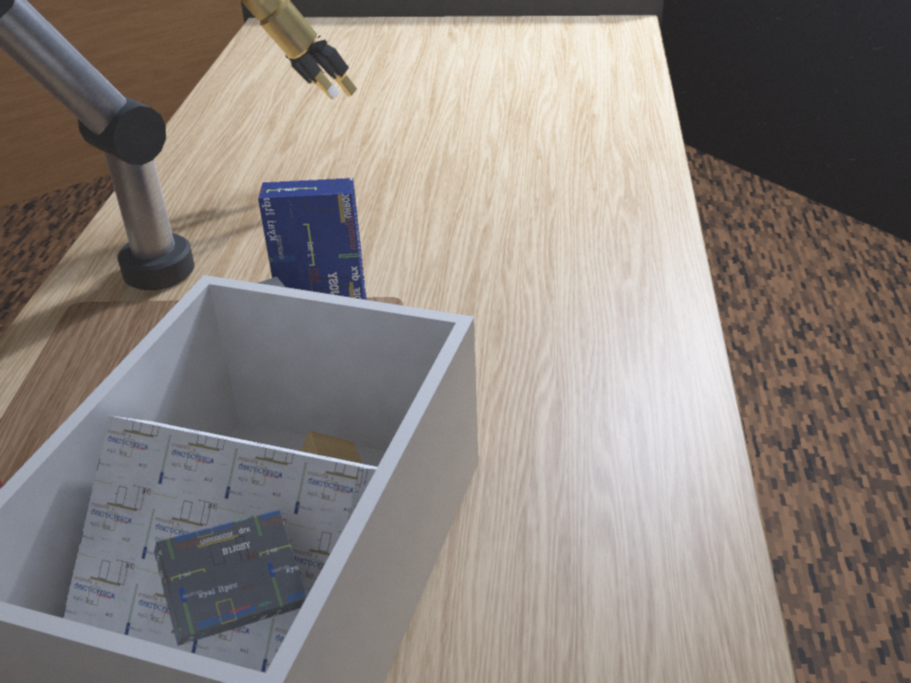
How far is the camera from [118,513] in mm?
741

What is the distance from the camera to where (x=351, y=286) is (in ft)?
3.498

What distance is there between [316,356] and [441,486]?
0.179 m

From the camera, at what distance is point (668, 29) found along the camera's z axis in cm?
331.8

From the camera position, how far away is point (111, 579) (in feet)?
2.409

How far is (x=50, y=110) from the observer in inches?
126.80

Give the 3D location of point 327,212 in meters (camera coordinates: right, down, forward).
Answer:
(-0.131, -0.132, 1.012)

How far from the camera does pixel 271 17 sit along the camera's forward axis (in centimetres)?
126.1

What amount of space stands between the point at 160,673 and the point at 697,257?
0.850m

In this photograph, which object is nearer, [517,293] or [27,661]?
[27,661]

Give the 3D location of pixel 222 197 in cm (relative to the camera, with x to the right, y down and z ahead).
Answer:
(-32.9, -20.3, 139.0)

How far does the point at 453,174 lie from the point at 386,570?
0.820 m

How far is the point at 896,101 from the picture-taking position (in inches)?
108.10

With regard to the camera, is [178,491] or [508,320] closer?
[178,491]

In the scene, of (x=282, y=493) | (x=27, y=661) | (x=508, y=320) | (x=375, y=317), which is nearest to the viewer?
(x=27, y=661)

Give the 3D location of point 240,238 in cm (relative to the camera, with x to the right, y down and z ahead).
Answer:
(-28.3, -13.5, 129.6)

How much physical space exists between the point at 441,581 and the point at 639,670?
17.6 cm

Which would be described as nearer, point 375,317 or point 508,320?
point 375,317

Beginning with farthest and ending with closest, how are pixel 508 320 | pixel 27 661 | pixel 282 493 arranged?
pixel 508 320
pixel 282 493
pixel 27 661

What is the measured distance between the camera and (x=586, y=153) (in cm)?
146.0

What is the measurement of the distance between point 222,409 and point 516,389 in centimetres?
29.8

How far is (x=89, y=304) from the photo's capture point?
3.882 feet

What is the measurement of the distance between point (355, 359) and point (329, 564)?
29.7cm
